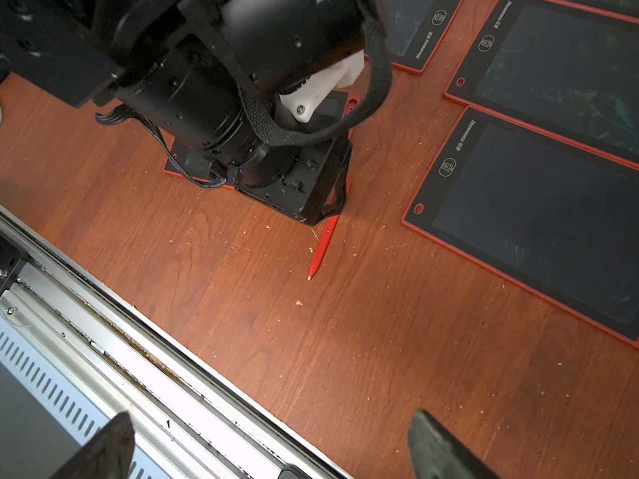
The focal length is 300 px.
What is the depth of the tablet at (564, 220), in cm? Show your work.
Real span ≈ 14.0 cm
Edge pixels: (528, 289), (598, 156)
Apparent span = sqrt((598 - 528)^2 + (289 - 156)^2) = 150 px
Distance from the camera = focal length * real span / apparent span = 300 * 14.0 / 150 = 28.0 cm
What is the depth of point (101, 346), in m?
0.35
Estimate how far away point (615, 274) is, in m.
0.27
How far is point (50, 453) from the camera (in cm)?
33.8
